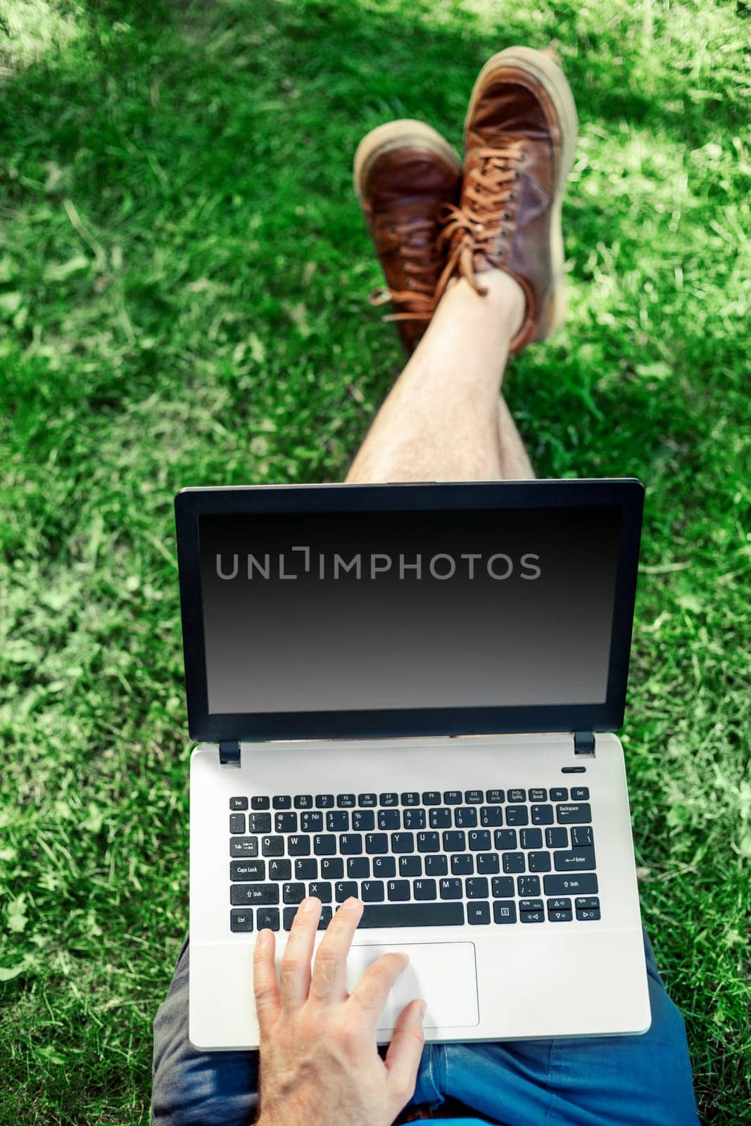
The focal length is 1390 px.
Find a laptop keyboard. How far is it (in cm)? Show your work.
Pixel: (416, 857)
Endpoints: (230, 857), (591, 857)
Size in pixels = 591 - 230 = 361 px
True size ≈ 26.4 cm
Distance = focal length · true size / size in pixels = 1390 · 26.4 / 361 = 101.7 cm
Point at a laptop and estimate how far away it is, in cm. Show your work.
Pixel: (414, 746)
Endpoints: (365, 484), (478, 1039)
Size in pixels = √((478 - 365)² + (1039 - 484)²) = 566 px
True size ≈ 41.0 cm
Distance = focal length · true size / size in pixels = 1390 · 41.0 / 566 = 100.7 cm
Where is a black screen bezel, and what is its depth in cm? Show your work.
Pixel: (405, 502)
Endpoints: (185, 617), (634, 594)
Size in pixels = √((634 - 185)² + (617 - 594)²) = 450 px
True size ≈ 32.0 cm
Distance = focal length · true size / size in pixels = 1390 · 32.0 / 450 = 98.8 cm
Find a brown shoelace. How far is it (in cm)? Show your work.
Pixel: (480, 214)
Endpoints: (436, 302), (510, 142)
Size in pixels = √((510 - 436)² + (302 - 142)²) = 176 px
True size ≈ 16.7 cm
Distance = focal length · true size / size in pixels = 1390 · 16.7 / 176 = 131.9 cm
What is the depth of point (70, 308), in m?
1.38
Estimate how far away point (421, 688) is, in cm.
102.0
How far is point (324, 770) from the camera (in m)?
1.03
